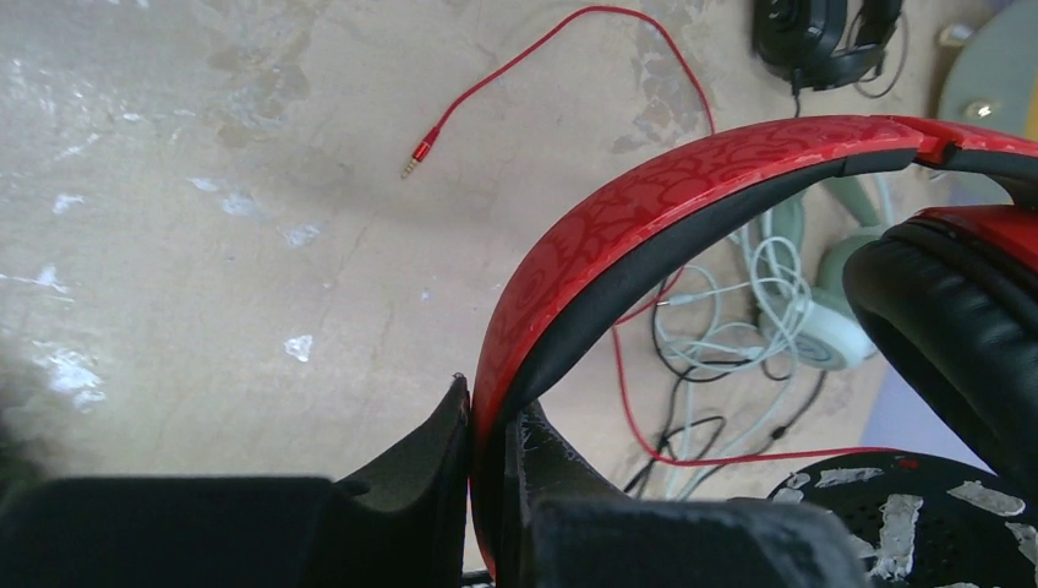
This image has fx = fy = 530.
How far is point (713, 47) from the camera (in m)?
0.43
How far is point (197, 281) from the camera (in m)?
0.29
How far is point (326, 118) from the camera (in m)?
0.30
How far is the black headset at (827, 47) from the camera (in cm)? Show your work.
Real size ≈ 10.8 cm
Opposite edges: (754, 47), (885, 47)
Size in the image = 885 - 754 = 131 px
Depth = focal length · real size / size in the image = 530 · 10.8 / 131 = 43.7 cm
